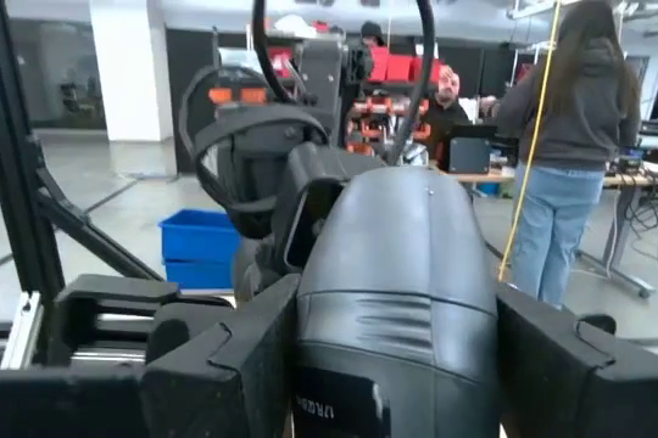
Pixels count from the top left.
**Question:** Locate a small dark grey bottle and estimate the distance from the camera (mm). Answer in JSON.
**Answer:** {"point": [396, 280], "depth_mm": 82}

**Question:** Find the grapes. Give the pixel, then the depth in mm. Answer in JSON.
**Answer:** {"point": null, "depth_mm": null}

